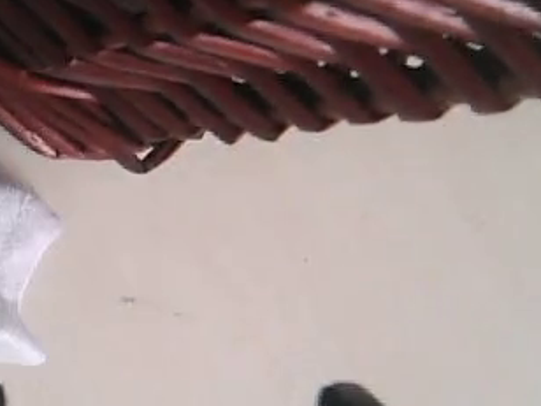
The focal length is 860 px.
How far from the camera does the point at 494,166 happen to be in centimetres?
39.1

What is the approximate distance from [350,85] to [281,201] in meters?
0.148

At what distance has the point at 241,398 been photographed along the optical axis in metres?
0.299

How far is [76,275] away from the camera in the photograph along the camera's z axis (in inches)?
10.21

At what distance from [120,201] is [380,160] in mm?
118

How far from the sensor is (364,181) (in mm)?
341

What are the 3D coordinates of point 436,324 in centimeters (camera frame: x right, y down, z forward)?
(6.6, 4.9, 36.4)

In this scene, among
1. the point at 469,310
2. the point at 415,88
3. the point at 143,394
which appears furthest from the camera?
the point at 469,310

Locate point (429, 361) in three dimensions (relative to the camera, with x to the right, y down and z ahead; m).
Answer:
(0.063, 0.064, 0.361)

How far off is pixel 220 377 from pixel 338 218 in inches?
3.04

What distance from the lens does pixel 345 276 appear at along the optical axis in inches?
13.09

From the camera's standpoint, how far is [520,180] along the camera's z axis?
15.84 inches

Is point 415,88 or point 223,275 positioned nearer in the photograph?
point 415,88

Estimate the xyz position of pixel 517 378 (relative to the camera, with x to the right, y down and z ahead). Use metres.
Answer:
(0.106, 0.076, 0.395)

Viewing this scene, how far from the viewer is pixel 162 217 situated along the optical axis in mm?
280

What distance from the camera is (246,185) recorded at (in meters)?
0.303

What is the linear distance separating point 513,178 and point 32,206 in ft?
0.758

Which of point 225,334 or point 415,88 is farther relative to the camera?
point 225,334

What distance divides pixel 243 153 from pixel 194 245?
3.8 centimetres

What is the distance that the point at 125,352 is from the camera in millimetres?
270

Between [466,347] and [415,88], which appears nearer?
[415,88]

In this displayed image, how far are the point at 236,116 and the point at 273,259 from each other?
0.130 metres

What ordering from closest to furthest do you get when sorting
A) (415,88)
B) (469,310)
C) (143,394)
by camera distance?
(415,88), (143,394), (469,310)
